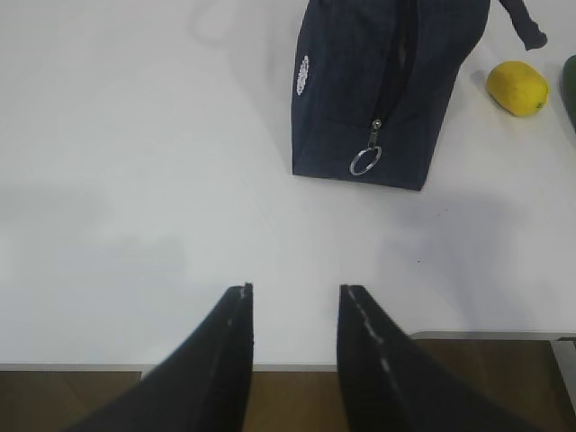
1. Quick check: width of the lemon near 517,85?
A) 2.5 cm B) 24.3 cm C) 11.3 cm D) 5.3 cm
D
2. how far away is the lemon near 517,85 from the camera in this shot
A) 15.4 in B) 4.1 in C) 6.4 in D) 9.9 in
A
